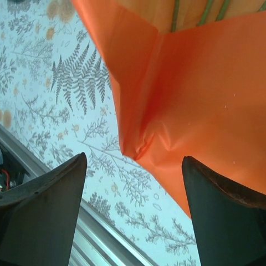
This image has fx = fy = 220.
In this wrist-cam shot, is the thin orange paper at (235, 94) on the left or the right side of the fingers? Right.
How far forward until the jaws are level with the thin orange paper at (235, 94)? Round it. ~6 centimetres.
